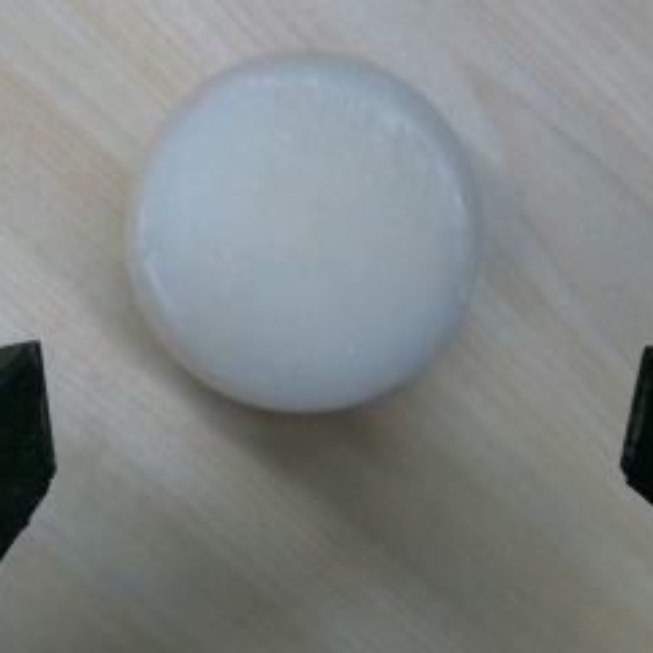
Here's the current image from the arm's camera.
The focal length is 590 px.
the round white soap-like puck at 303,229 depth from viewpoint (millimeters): 109
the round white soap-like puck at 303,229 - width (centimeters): 6.6
